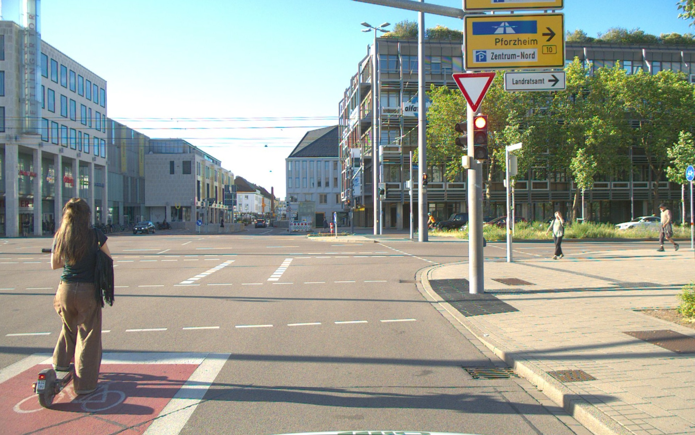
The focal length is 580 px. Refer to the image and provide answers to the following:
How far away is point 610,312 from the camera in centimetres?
858

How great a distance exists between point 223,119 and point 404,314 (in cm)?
2682

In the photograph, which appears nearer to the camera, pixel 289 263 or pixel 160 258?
pixel 289 263

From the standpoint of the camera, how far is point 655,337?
6.84 metres

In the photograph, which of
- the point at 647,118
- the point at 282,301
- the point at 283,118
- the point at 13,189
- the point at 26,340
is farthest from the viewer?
the point at 647,118

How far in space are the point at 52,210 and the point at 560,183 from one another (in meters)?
66.0

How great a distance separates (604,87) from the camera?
187ft

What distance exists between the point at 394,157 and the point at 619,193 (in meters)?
27.1

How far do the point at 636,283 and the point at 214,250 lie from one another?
16.9m

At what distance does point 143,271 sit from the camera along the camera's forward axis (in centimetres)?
1566

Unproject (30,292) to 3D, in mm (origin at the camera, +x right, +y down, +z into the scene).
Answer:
(-6338, 1468, 11478)

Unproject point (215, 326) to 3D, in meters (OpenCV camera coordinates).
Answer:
(-1.89, 1.46, 8.00)

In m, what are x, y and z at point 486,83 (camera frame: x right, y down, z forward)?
(2.56, -2.37, 11.22)

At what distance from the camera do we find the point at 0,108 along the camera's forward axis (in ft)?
197

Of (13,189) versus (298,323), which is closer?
(298,323)

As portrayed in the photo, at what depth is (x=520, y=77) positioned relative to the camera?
11.1m

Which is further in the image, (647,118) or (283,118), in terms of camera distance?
(647,118)

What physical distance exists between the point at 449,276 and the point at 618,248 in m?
13.7

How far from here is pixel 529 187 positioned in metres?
67.7

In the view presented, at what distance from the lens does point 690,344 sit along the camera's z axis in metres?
6.39

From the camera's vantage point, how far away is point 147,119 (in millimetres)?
33011

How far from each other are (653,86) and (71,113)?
67.1 metres

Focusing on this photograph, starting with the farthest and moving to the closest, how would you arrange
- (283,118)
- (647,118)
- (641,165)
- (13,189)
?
(641,165) → (647,118) → (13,189) → (283,118)
